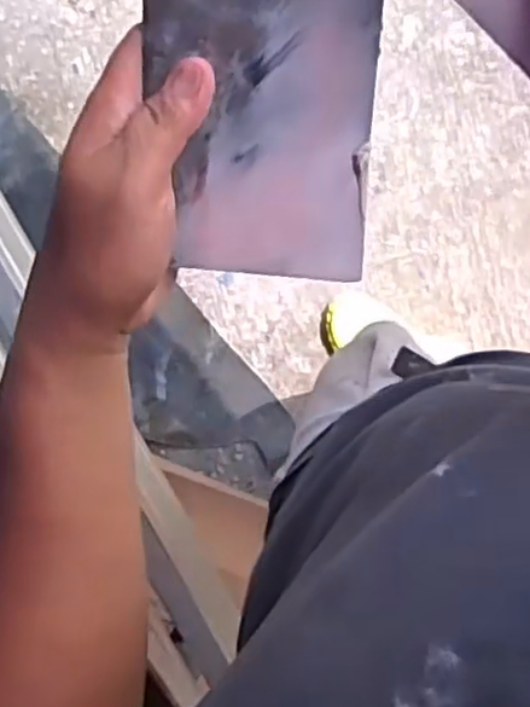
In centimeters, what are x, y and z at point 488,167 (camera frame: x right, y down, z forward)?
(39.9, -33.3, 141.5)

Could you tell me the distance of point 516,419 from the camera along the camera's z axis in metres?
0.404

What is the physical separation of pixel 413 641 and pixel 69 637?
0.179m

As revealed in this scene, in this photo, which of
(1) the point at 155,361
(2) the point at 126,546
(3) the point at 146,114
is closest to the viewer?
(3) the point at 146,114

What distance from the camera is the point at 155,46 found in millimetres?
315

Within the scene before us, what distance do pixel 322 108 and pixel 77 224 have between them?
114 mm

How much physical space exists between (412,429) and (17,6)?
1451 millimetres

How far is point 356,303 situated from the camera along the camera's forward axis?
1445mm

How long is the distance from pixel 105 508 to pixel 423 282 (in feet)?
3.766

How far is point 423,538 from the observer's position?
1.094 feet

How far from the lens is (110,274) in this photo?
31.6 centimetres

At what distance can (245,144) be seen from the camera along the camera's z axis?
336 mm

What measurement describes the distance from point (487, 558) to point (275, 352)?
4.009ft

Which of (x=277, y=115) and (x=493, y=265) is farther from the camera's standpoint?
(x=493, y=265)

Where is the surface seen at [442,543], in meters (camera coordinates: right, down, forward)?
(0.072, 0.076, 0.329)

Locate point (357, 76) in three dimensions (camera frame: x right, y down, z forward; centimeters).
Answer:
(3.9, -11.7, 33.0)

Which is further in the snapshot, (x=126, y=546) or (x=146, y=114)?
(x=126, y=546)

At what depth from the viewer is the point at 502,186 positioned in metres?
1.417

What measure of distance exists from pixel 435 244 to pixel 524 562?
1.173 meters

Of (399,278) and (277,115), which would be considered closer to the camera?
(277,115)

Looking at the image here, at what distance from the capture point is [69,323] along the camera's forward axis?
13.05 inches

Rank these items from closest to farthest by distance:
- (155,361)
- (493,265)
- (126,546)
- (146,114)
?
(146,114) < (126,546) < (493,265) < (155,361)

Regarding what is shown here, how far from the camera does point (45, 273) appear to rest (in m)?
0.329
